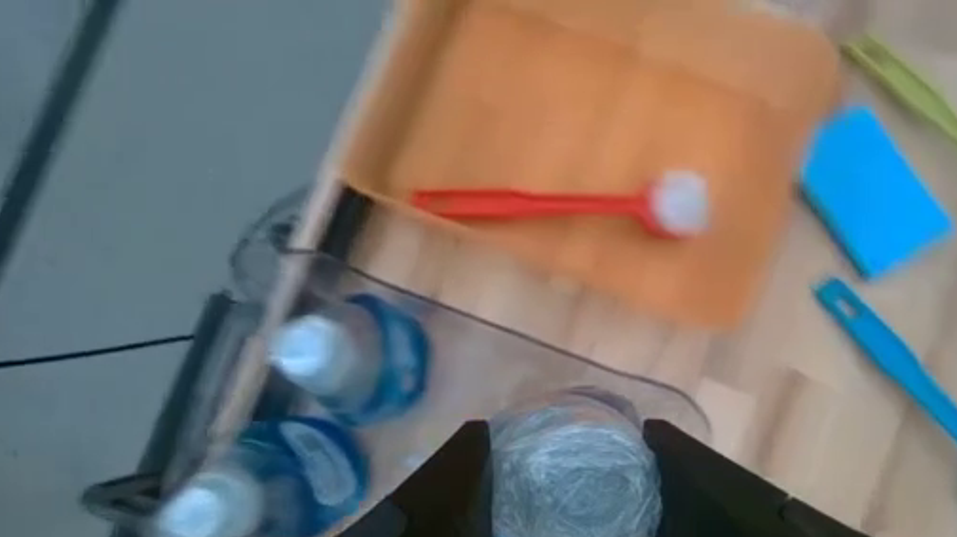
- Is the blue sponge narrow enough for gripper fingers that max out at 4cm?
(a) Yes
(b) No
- (b)
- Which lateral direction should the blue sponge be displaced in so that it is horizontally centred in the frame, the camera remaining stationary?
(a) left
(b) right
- (a)
